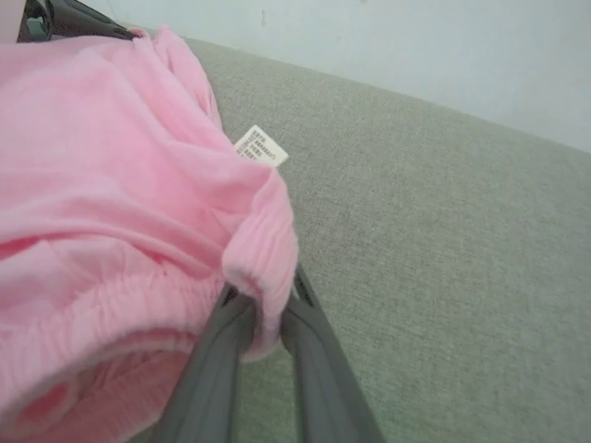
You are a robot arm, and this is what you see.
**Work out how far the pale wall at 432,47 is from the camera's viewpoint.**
0.391 m.

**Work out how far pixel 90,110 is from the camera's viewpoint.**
0.153 m.

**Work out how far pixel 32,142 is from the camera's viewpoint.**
0.137 m.

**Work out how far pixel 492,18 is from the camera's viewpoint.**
0.352 m.

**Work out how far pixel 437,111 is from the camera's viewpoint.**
0.289 m.

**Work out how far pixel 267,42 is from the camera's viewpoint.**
0.442 m.

